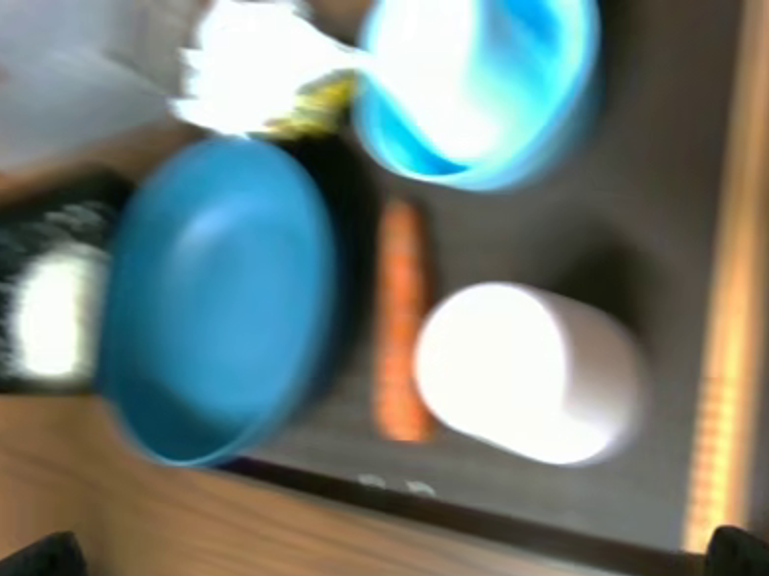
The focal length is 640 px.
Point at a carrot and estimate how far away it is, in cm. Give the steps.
Pixel: (406, 423)
Endpoints: (396, 199), (403, 441)
Apparent span = sqrt((403 - 396)^2 + (441 - 199)^2) = 242 px
Actual span ≈ 13.3 cm
Distance from the camera = focal length * actual span / apparent span = 640 * 13.3 / 242 = 35.2 cm
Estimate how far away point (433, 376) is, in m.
0.238
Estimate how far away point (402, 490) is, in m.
0.333
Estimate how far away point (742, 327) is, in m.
0.257
